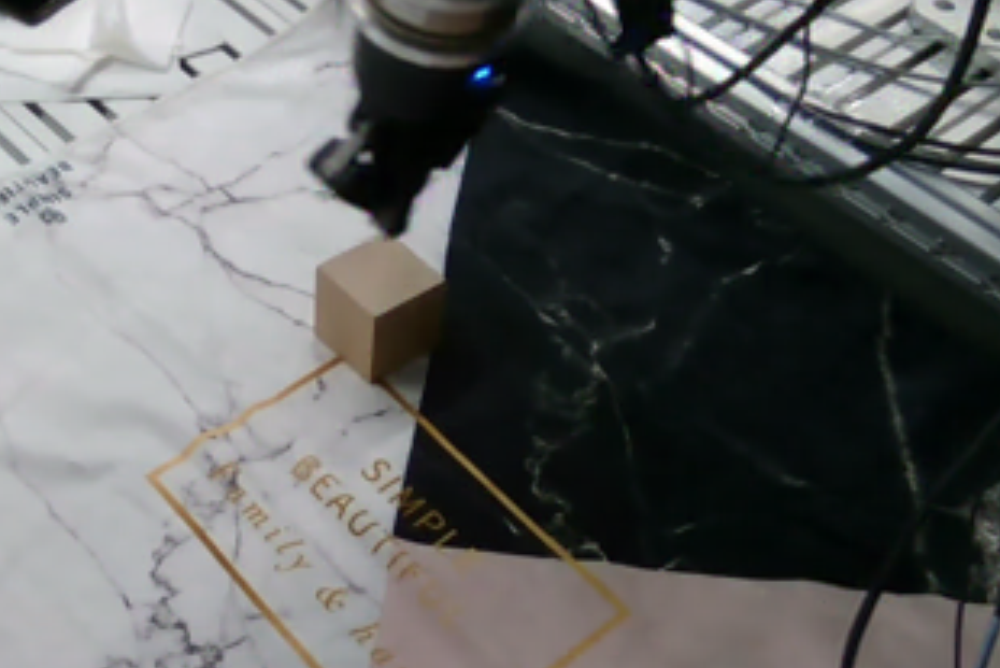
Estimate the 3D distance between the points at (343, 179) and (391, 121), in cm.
3.8
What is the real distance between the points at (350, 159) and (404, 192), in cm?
6.0
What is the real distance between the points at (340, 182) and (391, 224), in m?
0.092
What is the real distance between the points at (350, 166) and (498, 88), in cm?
9.8
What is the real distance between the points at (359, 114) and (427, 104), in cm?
4.5
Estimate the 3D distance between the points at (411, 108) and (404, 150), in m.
0.046
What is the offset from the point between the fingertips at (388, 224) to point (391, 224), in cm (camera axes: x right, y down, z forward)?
0.1, 0.3, -1.7
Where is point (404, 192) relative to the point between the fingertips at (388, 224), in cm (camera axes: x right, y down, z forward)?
0.6, -0.9, -4.7
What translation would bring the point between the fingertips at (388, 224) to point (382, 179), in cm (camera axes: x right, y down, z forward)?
-0.6, -1.5, -5.1
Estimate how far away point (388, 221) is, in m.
0.851
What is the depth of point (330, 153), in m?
0.769
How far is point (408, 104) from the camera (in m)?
0.731
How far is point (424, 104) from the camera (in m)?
0.729
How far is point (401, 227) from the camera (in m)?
0.860
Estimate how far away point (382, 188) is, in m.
0.814
